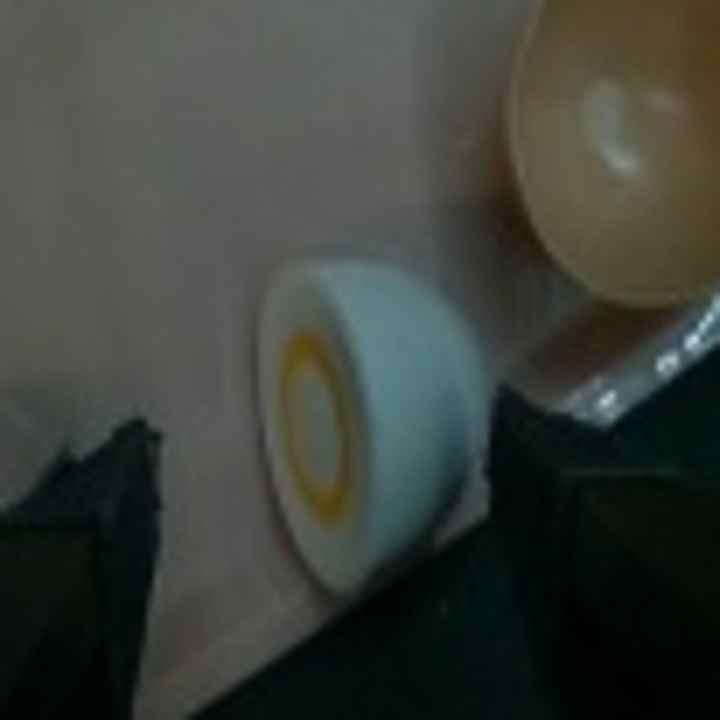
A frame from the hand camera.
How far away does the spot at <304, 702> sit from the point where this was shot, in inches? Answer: I'd estimate 7.8 inches.
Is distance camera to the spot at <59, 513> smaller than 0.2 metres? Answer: yep
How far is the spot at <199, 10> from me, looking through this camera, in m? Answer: Depth: 0.188 metres.
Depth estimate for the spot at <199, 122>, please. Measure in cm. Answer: Estimated at 18.9 centimetres.
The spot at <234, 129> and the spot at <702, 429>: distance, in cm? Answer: Best guess: 9.1 centimetres.
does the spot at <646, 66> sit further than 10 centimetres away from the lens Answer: yep
